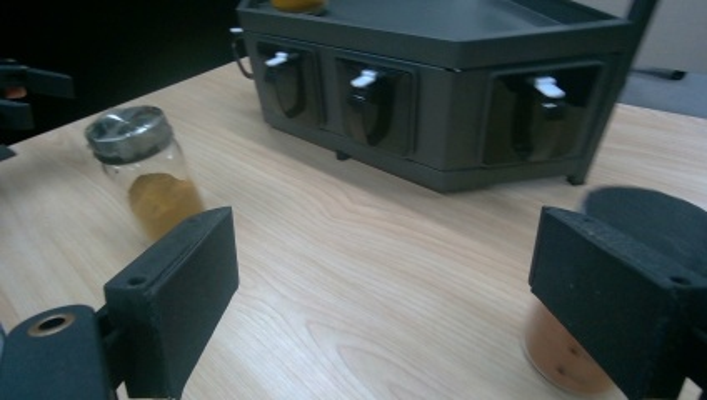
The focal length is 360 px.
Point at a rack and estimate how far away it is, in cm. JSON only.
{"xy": [451, 92], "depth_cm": 26.3}
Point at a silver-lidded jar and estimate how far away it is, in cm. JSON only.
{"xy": [149, 170], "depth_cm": 26.9}
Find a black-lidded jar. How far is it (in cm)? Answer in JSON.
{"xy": [634, 219], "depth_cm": 15.9}
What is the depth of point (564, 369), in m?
0.19
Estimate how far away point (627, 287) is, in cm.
7.0
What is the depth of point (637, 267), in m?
0.07
